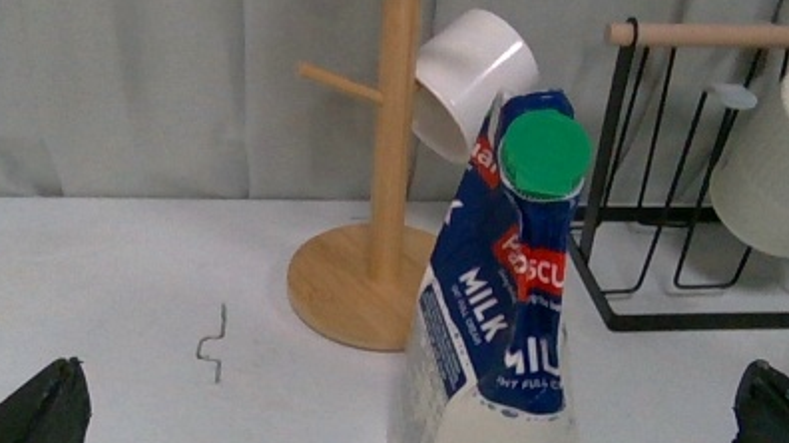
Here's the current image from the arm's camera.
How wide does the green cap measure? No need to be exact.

3cm.

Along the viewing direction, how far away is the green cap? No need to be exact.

28cm.

